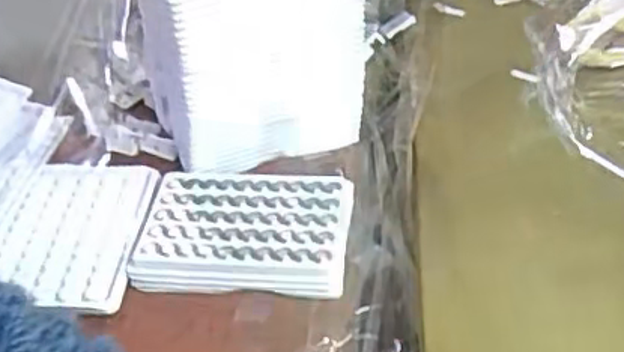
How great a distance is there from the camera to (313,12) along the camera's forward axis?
56.9 centimetres

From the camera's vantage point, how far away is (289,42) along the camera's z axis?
22.42 inches

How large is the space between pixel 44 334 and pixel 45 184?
11.18 inches

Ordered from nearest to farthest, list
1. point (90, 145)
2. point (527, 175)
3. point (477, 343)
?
1. point (477, 343)
2. point (527, 175)
3. point (90, 145)

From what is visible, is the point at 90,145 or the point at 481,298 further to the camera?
the point at 90,145

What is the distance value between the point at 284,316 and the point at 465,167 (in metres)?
0.142

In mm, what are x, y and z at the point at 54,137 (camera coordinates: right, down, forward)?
(-184, -27, 638)

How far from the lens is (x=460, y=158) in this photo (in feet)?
1.790

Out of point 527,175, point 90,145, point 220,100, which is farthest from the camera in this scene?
point 90,145

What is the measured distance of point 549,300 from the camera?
0.457 meters

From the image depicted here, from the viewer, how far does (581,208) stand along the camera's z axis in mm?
492

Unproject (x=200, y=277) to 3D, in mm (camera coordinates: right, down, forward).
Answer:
(-66, 60, 526)

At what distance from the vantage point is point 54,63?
2.288 ft

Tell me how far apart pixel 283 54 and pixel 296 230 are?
0.116m

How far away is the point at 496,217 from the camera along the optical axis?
1.670 feet

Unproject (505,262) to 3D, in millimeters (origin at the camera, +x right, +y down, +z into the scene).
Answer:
(107, 48, 482)

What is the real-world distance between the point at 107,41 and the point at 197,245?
24.9 centimetres

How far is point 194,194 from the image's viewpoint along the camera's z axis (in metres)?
0.571

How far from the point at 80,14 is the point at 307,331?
350 millimetres

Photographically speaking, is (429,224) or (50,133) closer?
(429,224)

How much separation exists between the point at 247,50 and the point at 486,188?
0.171 m

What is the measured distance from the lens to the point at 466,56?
0.647 meters

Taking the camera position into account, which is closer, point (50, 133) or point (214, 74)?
point (214, 74)
